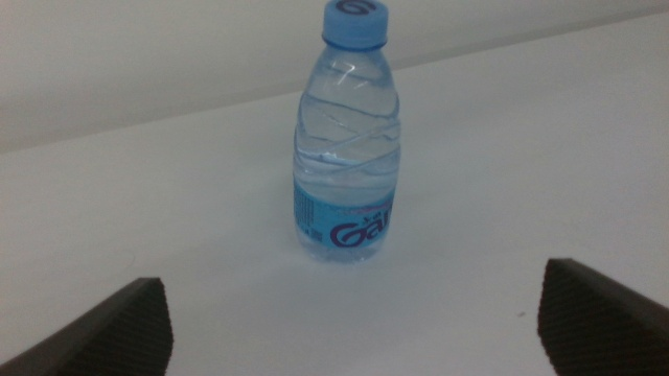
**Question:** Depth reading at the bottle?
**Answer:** 25.9 centimetres

